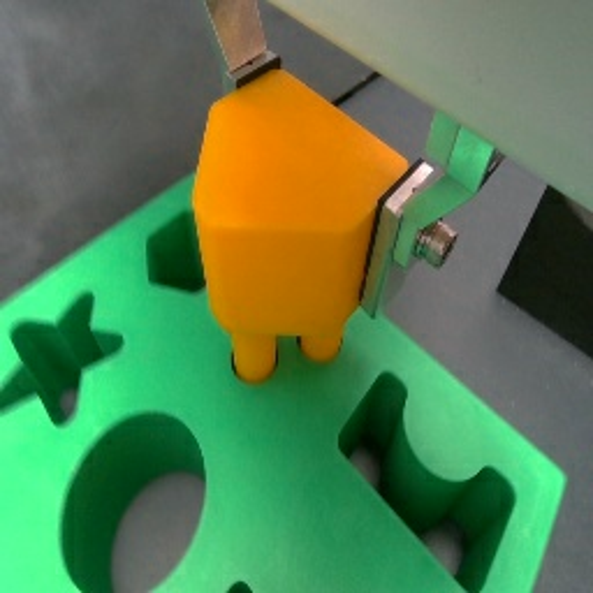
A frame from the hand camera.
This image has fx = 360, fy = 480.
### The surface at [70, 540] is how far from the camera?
Somewhere near 13.6 centimeters.

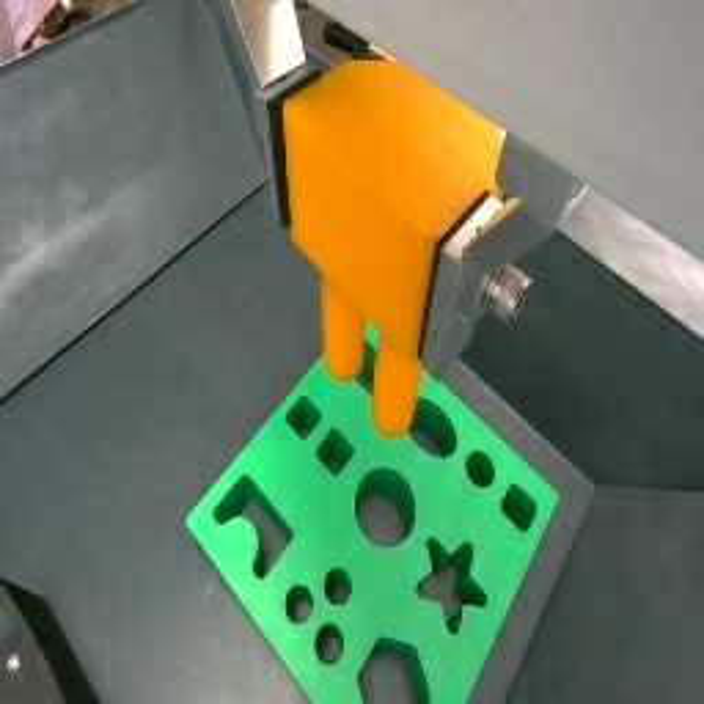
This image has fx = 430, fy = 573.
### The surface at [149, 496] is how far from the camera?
Somewhere near 41.1 centimeters.

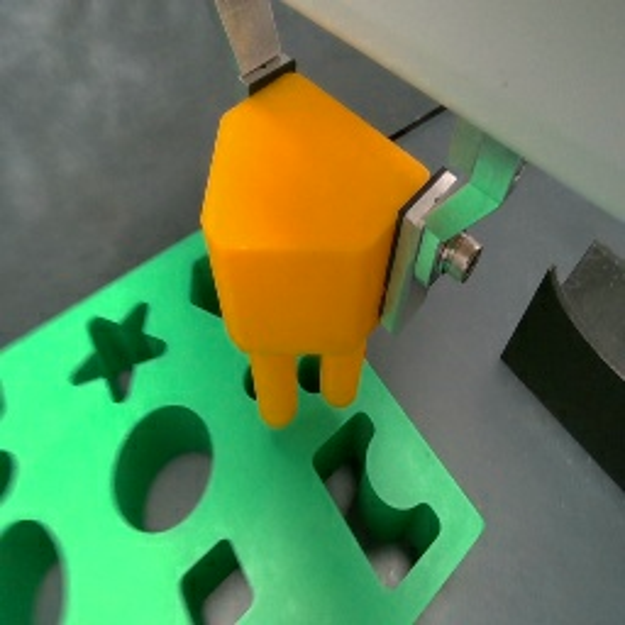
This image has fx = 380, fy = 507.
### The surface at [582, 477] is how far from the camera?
Somewhere near 25.1 centimeters.

